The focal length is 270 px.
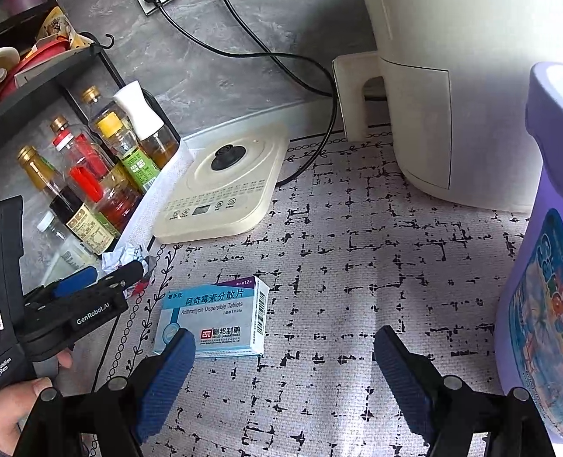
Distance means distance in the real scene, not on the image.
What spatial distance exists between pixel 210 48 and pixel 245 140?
164mm

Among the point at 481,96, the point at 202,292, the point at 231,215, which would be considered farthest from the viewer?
the point at 231,215

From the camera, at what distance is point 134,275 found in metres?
0.200

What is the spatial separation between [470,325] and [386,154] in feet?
0.748

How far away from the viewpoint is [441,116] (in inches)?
6.51

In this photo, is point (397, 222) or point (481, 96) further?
point (397, 222)

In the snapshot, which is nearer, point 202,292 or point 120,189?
point 202,292

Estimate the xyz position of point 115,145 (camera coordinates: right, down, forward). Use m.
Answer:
(-0.268, -0.142, 0.363)

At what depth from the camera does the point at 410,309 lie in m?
0.177

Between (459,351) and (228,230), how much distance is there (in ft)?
0.795

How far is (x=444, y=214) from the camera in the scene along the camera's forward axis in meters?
0.222

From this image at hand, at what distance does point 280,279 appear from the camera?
242 mm

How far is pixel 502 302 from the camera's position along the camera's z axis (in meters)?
0.130

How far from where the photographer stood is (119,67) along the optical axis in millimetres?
367

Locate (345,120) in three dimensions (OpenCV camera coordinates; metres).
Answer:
(0.074, -0.129, 0.294)

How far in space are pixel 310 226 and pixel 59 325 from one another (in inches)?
9.31

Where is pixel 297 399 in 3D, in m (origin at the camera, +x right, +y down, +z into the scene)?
(0.011, 0.120, 0.163)

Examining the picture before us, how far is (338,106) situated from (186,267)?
0.990 ft

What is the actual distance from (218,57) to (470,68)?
14.12 inches

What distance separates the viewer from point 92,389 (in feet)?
0.724

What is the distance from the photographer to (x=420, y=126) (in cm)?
19.0

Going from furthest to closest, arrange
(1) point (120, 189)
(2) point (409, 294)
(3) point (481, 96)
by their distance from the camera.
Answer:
(1) point (120, 189)
(2) point (409, 294)
(3) point (481, 96)

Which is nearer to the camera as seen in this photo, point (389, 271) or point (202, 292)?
point (389, 271)
